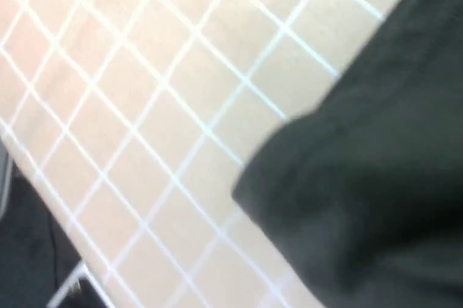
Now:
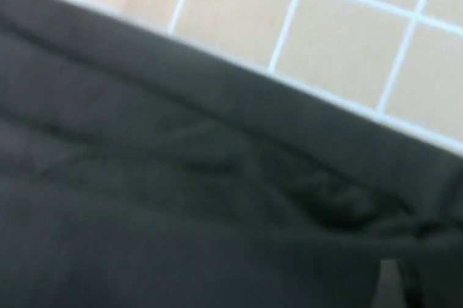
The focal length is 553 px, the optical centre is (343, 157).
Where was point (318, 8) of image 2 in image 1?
out of view
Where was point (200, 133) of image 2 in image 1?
out of view
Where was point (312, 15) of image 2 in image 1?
out of view
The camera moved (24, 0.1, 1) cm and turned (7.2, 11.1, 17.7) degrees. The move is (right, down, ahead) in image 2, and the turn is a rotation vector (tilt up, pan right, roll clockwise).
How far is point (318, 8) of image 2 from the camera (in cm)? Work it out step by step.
In image 1: out of view, so can't triangulate
Depth by eye ≈ 21.0 cm
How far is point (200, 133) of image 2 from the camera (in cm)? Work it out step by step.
In image 1: out of view, so can't triangulate
Depth by eye ≈ 22.1 cm
